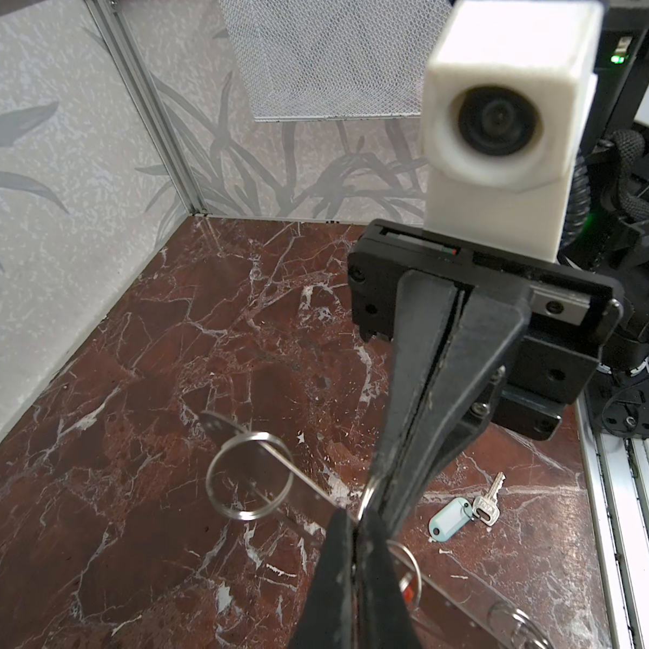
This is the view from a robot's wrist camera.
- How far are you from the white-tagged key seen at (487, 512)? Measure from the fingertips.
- It's 32.6 centimetres.
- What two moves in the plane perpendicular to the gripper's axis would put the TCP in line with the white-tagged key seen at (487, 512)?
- The gripper should go 13.3 centimetres right and 23.4 centimetres down.
